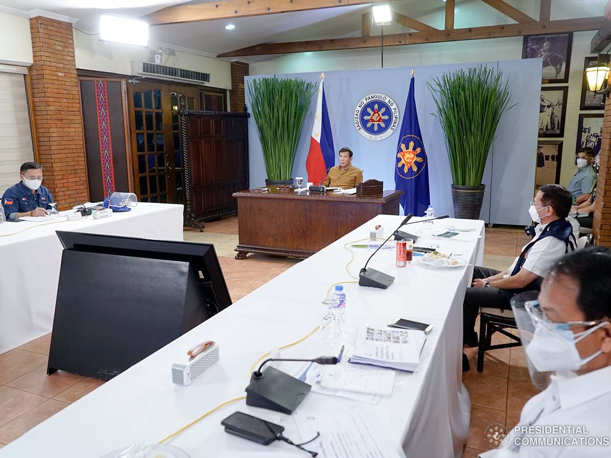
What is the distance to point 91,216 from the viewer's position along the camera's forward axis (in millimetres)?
4315

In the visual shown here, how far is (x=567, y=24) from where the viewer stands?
749 cm

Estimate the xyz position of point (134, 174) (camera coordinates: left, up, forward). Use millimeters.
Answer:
(2610, 833, 7274)

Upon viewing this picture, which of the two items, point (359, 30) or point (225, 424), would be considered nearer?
point (225, 424)

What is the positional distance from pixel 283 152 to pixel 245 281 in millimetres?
3230

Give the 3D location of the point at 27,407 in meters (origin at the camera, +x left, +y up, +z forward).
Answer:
(1.49, -0.96, 2.57)

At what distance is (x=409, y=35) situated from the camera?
8273 mm

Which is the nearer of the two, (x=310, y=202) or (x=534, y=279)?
(x=534, y=279)

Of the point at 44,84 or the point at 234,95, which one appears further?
the point at 234,95

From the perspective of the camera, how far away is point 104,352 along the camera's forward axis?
264 centimetres

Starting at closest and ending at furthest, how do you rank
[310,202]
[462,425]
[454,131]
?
1. [462,425]
2. [310,202]
3. [454,131]

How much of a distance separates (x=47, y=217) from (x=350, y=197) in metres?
2.85

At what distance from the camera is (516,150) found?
6.90 meters

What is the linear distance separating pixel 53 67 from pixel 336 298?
5.52m

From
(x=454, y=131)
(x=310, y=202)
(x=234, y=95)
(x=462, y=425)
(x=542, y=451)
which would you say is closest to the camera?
(x=542, y=451)

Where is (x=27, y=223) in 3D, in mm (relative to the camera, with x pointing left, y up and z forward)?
(2314, 45, 3977)

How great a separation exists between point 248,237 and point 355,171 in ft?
5.46

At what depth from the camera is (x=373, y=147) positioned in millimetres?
7459

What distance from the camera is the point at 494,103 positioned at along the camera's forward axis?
635 centimetres

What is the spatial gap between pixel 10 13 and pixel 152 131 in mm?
2472

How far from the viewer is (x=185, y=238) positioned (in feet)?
21.9

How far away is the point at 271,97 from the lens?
23.7ft

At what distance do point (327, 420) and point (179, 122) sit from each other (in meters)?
7.36
